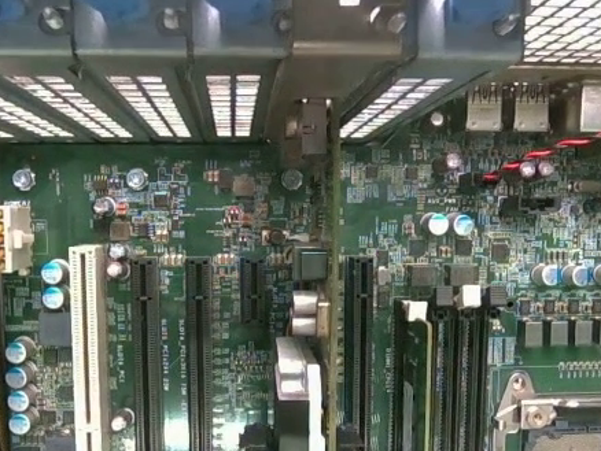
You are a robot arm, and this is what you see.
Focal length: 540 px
The photo places the surface at <430, 56> at a depth of 10.4 cm.
From the viewpoint of this photo, the surface at <229, 196> is 20.7 cm away.
Out of the surface at <515, 331> and the surface at <58, 87>, the one further from the camera is the surface at <515, 331>.
